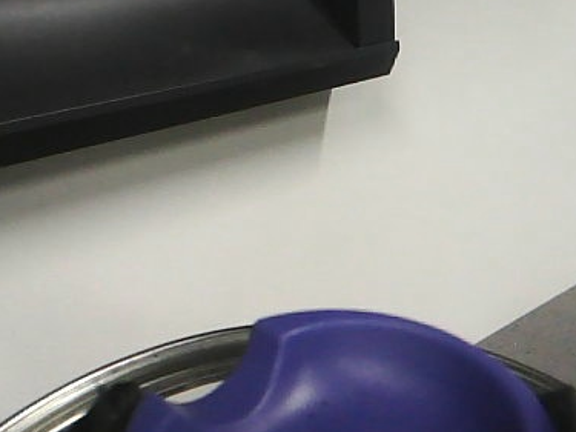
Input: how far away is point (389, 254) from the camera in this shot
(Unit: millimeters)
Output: Around 662 mm.
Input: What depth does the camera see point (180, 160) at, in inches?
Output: Its depth is about 20.5 in.
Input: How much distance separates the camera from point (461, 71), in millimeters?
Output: About 668 mm.
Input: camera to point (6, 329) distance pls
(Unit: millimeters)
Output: I'd estimate 472 mm.
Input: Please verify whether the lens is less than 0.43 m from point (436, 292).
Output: nope
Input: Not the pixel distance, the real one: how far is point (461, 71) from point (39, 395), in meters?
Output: That's roughly 0.432 m.
